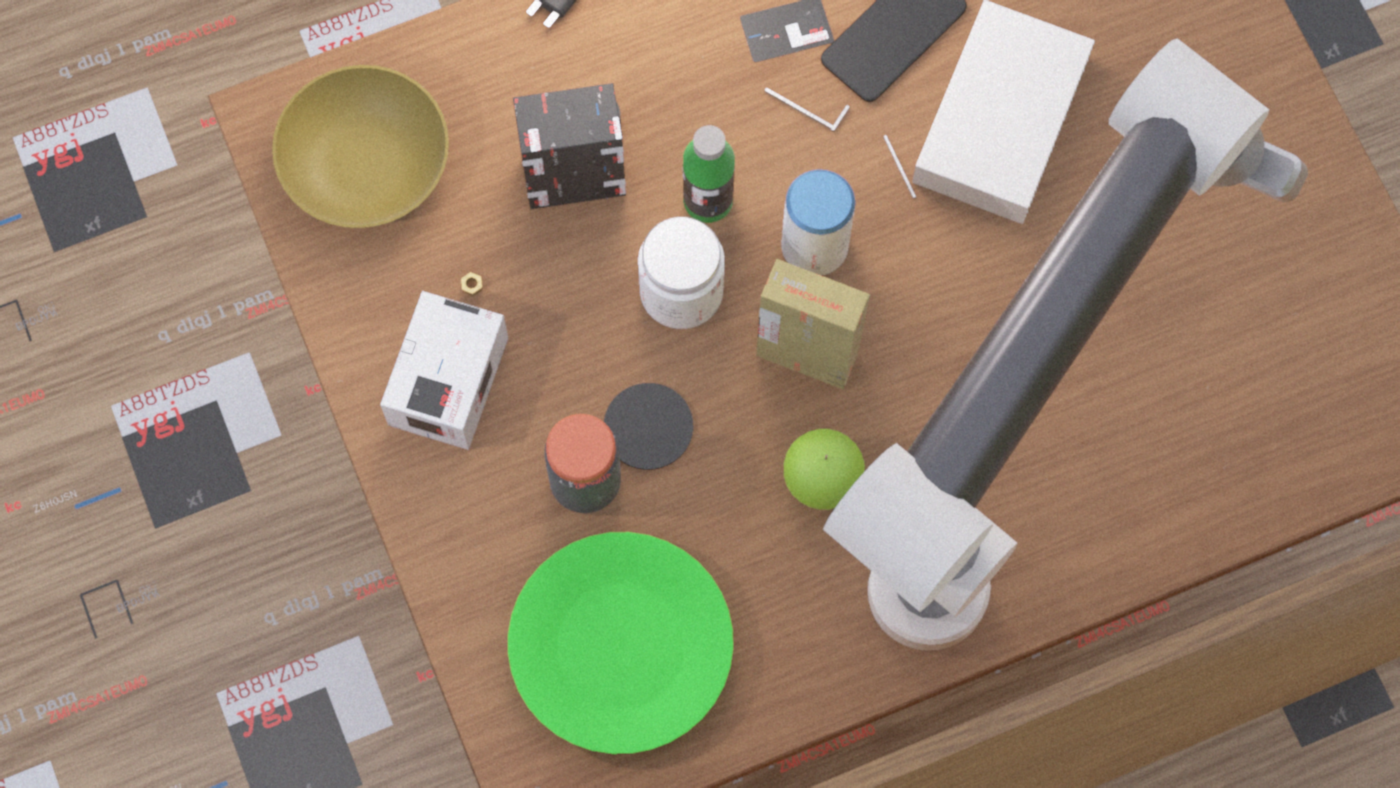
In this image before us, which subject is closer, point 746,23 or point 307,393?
point 746,23

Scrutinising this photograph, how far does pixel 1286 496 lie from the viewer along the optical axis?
2.437 metres

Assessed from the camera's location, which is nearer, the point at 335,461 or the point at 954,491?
the point at 954,491

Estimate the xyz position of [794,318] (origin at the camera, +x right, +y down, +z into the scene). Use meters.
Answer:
(0.087, -0.069, 2.333)

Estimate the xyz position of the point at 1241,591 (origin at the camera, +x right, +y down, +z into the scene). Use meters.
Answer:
(0.649, 0.237, 3.040)

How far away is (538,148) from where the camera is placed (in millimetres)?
2388

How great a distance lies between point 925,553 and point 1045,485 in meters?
0.616

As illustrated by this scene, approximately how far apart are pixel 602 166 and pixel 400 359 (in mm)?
270

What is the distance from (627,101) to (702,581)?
0.507 metres

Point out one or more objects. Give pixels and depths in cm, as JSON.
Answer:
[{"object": "phone", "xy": [888, 42], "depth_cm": 257.0}, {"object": "bottle", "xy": [708, 175], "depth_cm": 241.2}]

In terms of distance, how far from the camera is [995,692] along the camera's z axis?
3.002m

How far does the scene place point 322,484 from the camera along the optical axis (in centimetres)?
307.5

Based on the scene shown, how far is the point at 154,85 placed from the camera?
10.607ft

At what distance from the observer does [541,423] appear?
245.6 cm

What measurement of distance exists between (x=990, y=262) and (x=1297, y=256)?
304 mm

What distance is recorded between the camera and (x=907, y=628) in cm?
236.1

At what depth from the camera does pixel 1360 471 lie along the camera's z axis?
244.5cm

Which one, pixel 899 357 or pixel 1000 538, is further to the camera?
pixel 899 357
